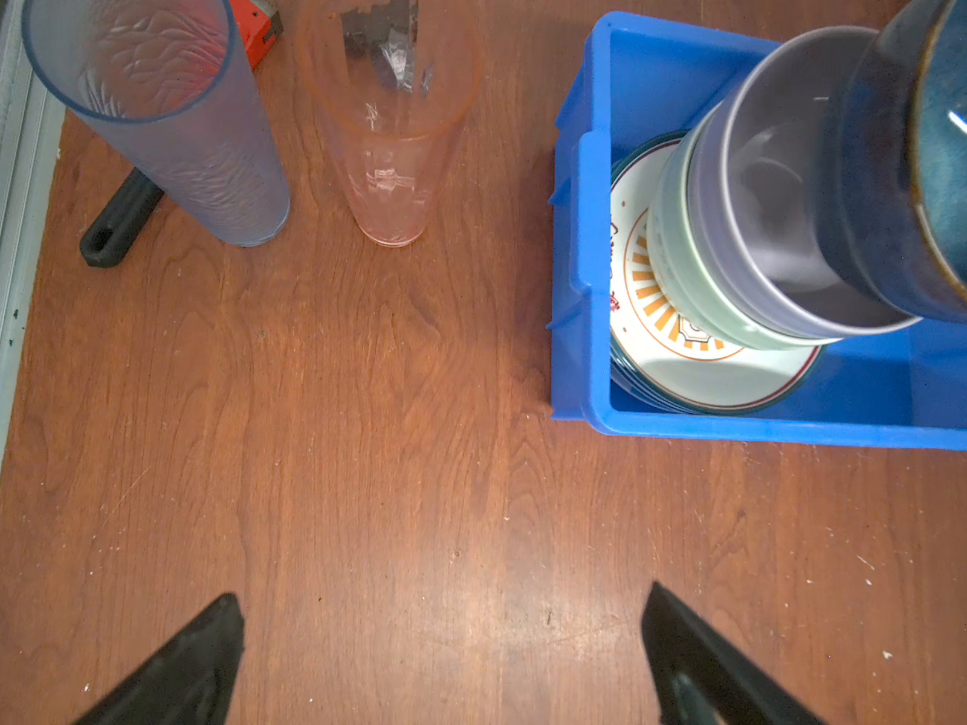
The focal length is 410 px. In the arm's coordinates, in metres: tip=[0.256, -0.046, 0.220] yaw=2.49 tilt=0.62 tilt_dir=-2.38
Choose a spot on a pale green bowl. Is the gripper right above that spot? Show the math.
Pale green bowl: pixel (679, 251)
Going straight down, the gripper lands at: (408, 491)
Offset right in the picture ≈ 0.157 m
Offset up in the picture ≈ 0.139 m
Picture right, in the arm's axes = (cos(yaw), sin(yaw)) = (cos(2.49), sin(2.49)) = (-0.795, 0.606)
Picture up, in the arm's axes = (-sin(yaw), cos(yaw)) = (-0.606, -0.795)
Move = offset right × picture right + offset up × picture up = 0.157 × (-0.795, 0.606) + 0.139 × (-0.606, -0.795) = (-0.209, -0.015) m
Goal = tip + move = (0.256, -0.046) + (-0.209, -0.015) = (0.047, -0.061) m
Distance to move = √((-0.209)² + (-0.015)²) = 0.210 m
Lined up (within 0.02 m)? 0.210 ≥ 0.02, so no
